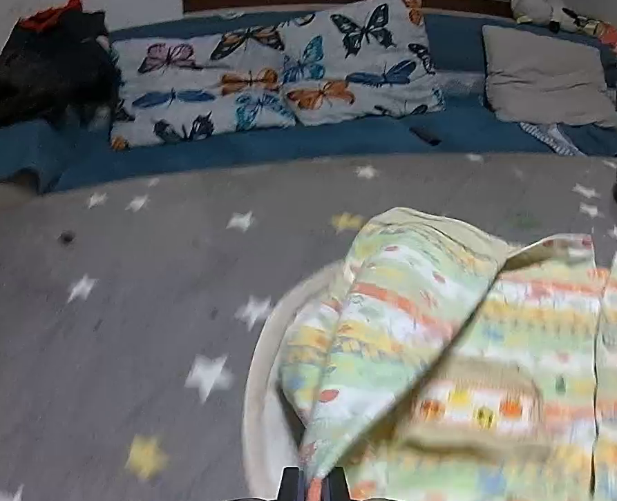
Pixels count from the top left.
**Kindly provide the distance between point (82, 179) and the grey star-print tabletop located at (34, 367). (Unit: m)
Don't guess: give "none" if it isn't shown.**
1.19

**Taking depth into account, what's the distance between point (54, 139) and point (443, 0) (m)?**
1.80

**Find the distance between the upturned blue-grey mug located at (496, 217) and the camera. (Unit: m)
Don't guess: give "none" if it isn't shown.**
none

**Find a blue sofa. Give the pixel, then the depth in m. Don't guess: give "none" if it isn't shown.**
(310, 132), 1.61 meters

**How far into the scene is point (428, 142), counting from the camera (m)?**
1.57

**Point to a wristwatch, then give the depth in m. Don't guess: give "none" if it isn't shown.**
none

